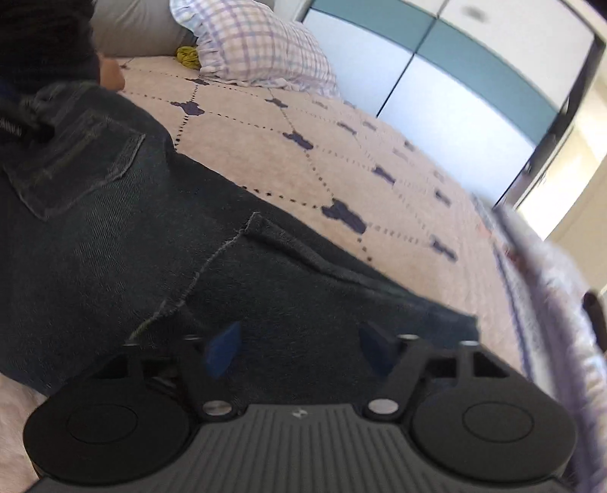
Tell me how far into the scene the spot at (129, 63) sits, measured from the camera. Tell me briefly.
The camera is 48.0 cm from the spot at (129, 63).

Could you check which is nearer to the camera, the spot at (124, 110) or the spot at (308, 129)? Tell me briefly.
The nearer one is the spot at (124, 110).

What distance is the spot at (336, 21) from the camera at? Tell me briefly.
The spot at (336, 21) sits about 125.7 cm away.

